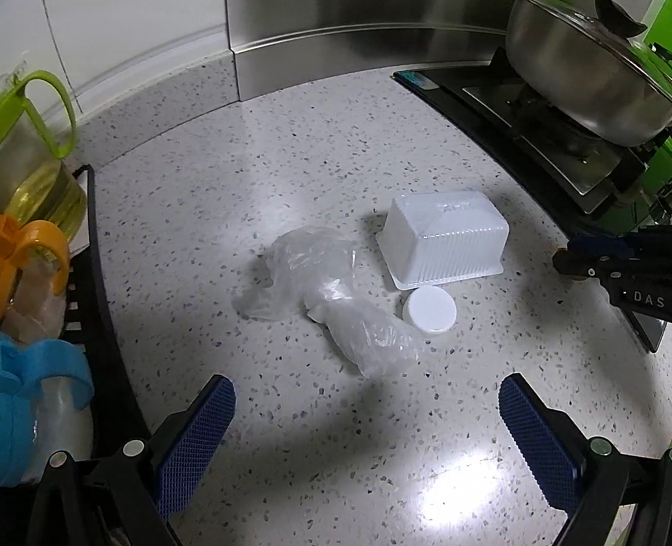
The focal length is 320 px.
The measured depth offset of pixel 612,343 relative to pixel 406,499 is 4.7 centimetres.
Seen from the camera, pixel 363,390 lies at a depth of 17.0 centimetres.
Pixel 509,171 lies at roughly 26.6 centimetres from the camera.
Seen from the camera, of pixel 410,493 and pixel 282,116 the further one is pixel 282,116.
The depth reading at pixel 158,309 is 18.6 centimetres.
